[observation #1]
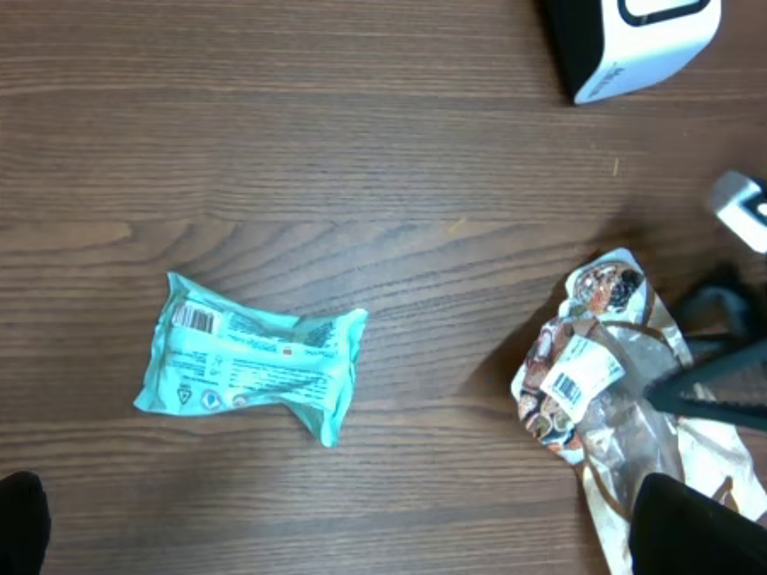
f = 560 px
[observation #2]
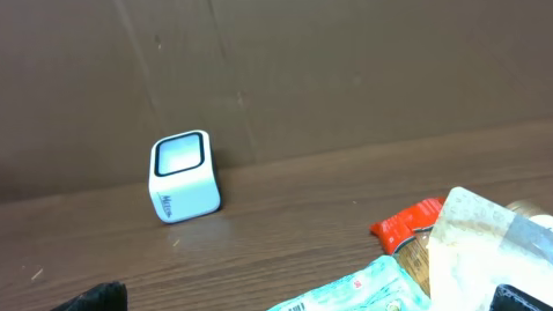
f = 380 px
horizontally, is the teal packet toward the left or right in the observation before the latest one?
left
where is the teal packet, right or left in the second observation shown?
right
